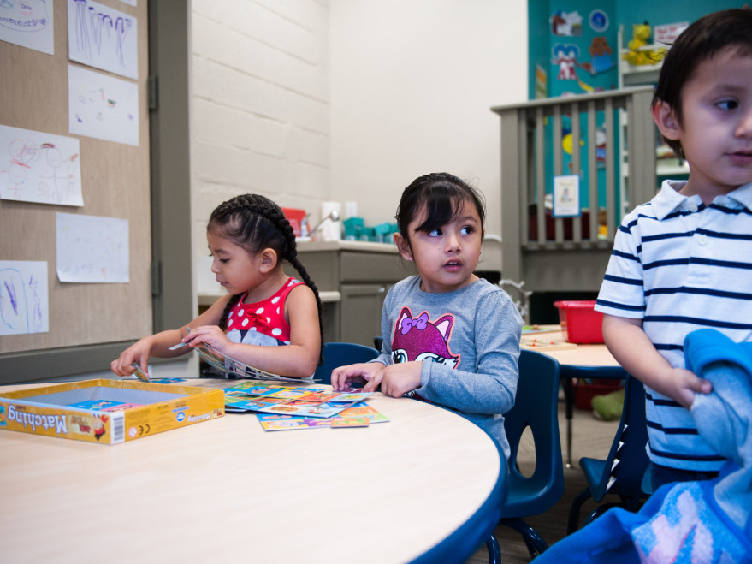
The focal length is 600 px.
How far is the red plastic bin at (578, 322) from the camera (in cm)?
168.4
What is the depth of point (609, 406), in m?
3.22
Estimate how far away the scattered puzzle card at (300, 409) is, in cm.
83.2
